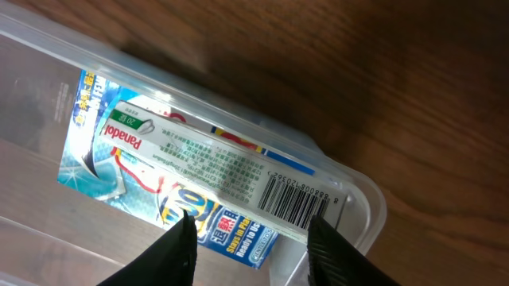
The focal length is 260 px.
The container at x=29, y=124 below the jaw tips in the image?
no
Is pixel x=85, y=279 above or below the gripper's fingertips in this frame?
below
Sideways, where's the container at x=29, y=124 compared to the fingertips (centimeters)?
18.9 cm to the left
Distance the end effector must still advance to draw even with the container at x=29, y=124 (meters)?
0.129 m
